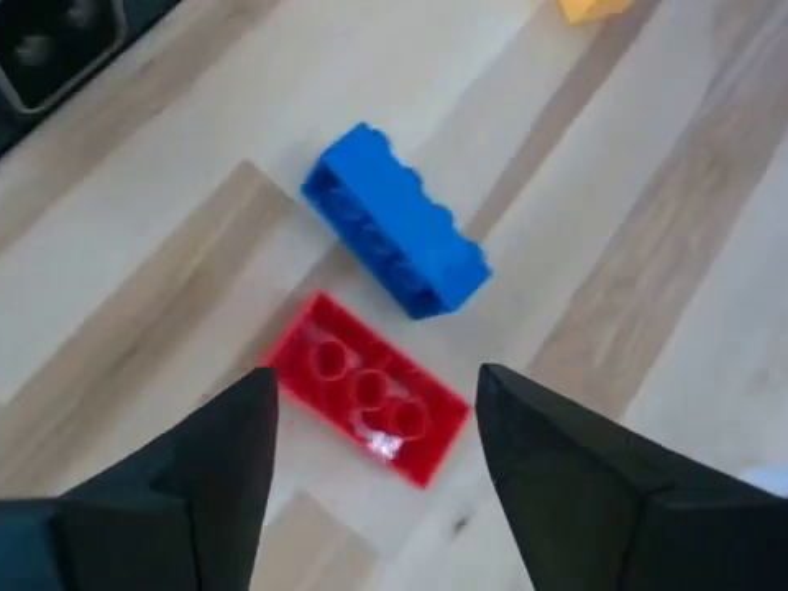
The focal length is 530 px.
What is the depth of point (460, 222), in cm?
20.3
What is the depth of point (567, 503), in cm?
7.3
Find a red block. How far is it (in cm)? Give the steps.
Position in the image: (368, 391)
Edges: (286, 329), (448, 450)
Apparent span = √((448 − 286)² + (450 − 329)²) = 202 px
Real span ≈ 6.4 cm
Depth = focal length × real span ÷ apparent span = 530 × 6.4 ÷ 202 = 16.8 cm
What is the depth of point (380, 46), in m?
0.205
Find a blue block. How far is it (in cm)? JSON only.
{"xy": [394, 220], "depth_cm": 16.4}
